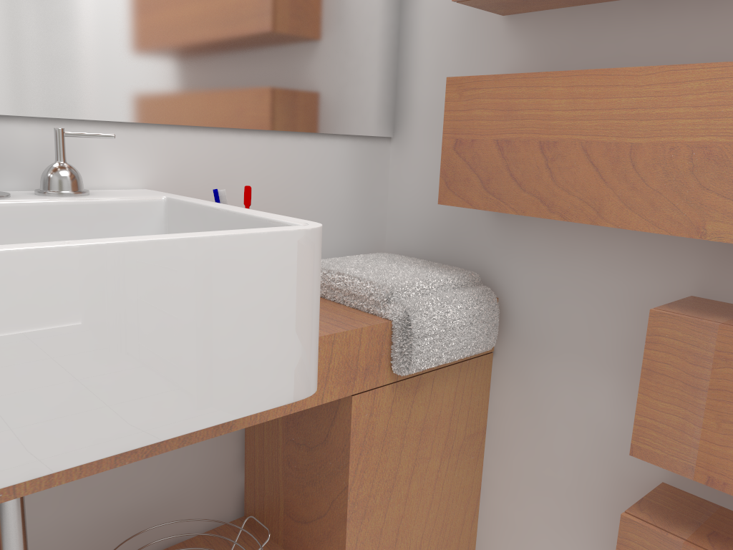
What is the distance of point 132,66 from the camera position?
3.64 feet

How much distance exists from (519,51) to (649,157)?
1.46ft

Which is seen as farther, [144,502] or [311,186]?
[311,186]

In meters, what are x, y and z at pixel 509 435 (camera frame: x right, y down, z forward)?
(0.32, 0.36, 1.40)

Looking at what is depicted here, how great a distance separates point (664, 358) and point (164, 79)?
97 cm

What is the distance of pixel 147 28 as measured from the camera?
1116 mm

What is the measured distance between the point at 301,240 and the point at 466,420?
0.79 m

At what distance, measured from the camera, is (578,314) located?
4.10ft

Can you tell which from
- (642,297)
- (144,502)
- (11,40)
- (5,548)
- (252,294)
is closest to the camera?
(252,294)

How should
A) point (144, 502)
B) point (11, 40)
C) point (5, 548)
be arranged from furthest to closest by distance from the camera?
1. point (144, 502)
2. point (11, 40)
3. point (5, 548)

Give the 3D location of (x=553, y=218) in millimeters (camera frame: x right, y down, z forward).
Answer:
(320, -96, 1084)

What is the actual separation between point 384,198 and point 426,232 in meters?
0.16

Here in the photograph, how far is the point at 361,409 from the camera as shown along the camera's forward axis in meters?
1.15

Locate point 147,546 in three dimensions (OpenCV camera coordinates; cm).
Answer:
(-42, 52, 122)

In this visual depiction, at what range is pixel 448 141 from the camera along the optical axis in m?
1.23

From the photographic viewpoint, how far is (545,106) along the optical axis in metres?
1.07

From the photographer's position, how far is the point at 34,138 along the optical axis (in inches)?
40.7

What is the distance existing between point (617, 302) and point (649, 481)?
1.10 feet

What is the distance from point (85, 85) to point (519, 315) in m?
0.94

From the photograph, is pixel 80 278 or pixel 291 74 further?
pixel 291 74

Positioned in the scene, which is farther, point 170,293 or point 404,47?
point 404,47

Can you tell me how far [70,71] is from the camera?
3.43 ft

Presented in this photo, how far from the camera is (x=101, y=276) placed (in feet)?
1.96
